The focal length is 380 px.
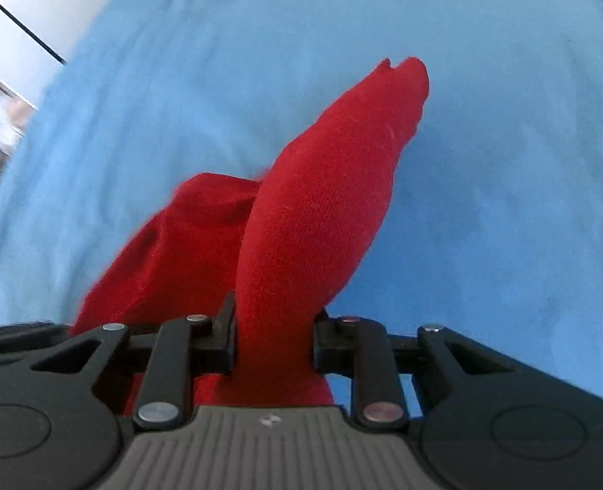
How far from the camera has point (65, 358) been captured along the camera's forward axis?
0.073m

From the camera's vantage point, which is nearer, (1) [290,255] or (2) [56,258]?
(1) [290,255]

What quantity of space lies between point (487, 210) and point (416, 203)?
0.162 ft

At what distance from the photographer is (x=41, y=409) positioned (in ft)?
0.167

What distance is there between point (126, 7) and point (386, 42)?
80.1 cm

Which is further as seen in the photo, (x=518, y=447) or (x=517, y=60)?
(x=517, y=60)

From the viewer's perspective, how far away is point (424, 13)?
0.334 metres

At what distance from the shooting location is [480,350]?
82 mm

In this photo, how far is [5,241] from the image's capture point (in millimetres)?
511

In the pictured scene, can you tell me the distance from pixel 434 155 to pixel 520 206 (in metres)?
0.074

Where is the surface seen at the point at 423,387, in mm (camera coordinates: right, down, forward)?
(29, 34, 83)

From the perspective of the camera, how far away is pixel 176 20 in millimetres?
595

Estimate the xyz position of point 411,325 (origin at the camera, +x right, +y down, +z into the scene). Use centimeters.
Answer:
(6.6, 4.9, 22.2)

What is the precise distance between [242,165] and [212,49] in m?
0.249

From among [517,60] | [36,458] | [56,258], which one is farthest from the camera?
[56,258]

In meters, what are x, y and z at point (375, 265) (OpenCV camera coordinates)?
(0.048, 0.014, 0.249)

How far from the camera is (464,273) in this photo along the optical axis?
220 millimetres

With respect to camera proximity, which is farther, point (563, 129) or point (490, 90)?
point (490, 90)

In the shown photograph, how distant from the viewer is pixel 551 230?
0.667ft

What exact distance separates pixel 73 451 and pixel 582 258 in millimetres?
249

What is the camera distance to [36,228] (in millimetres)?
488

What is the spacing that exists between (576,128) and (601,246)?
9.3cm

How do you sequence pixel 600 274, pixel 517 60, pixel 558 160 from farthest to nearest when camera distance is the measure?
pixel 517 60 > pixel 558 160 > pixel 600 274
